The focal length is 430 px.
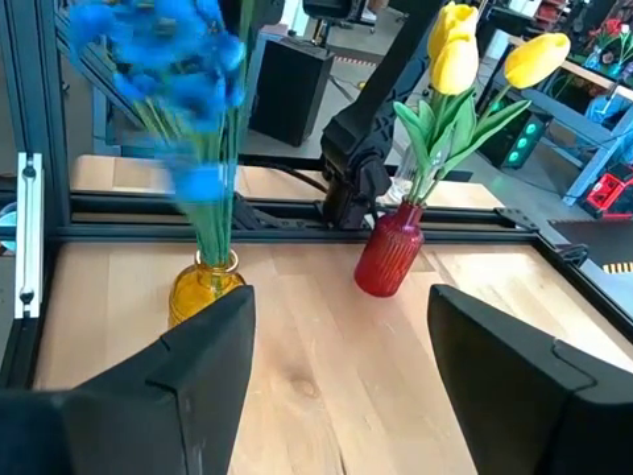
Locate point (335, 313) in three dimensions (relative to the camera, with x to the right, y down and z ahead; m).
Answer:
(0.021, 0.087, 0.494)

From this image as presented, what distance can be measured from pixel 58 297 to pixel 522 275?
0.62m

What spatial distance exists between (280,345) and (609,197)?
133.60 inches

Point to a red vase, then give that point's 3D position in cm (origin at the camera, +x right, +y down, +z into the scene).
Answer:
(388, 251), at (8.3, 1.6, 50.3)

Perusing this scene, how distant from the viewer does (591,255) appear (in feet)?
8.75

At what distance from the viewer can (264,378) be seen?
40.2 centimetres

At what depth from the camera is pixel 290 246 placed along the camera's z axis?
1.868ft

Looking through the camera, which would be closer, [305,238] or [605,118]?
[305,238]

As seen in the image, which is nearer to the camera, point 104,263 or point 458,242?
point 104,263

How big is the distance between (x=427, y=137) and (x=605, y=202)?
10.955ft

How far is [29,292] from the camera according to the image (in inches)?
15.00

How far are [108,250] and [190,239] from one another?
0.09m

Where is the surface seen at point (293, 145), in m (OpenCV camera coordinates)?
(-0.148, -0.578, 2.705)

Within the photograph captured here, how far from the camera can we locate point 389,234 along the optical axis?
49.6cm

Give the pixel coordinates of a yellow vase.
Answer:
[203,289]

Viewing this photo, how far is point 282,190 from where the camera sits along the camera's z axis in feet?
2.19

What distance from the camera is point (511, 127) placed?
339.1 cm

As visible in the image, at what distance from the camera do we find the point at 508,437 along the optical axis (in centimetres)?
7.7

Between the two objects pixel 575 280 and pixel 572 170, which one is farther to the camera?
pixel 572 170
